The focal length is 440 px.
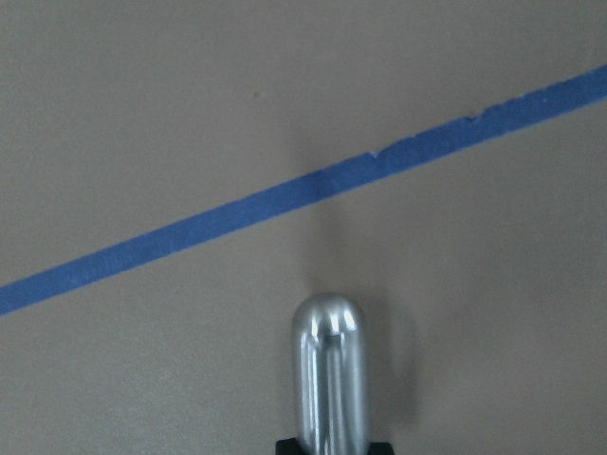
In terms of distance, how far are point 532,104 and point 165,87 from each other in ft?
0.379

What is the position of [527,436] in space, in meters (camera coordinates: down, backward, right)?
(0.076, -0.162, 0.082)

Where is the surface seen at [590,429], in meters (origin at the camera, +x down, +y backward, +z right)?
(0.073, -0.160, 0.105)

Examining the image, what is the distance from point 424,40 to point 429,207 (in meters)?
0.052

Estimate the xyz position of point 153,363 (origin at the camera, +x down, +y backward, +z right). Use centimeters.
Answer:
(4.9, -16.3, -5.6)

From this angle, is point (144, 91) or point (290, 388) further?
point (290, 388)

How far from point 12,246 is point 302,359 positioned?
4.32 inches

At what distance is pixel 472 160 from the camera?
0.463 feet

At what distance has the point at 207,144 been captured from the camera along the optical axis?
0.474 feet

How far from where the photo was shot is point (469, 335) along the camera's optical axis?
0.506 ft

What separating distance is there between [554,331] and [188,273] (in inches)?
5.07

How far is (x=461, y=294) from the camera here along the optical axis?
151 millimetres

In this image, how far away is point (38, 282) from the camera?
0.520 ft

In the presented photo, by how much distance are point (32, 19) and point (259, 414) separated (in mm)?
155

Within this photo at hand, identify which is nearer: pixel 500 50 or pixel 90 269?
pixel 500 50

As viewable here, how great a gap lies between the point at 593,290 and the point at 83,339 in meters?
0.181

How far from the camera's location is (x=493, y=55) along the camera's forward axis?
13.4 cm

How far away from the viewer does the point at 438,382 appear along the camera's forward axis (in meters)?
0.159

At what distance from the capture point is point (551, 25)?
0.430 ft

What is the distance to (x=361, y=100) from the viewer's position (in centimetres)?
13.9
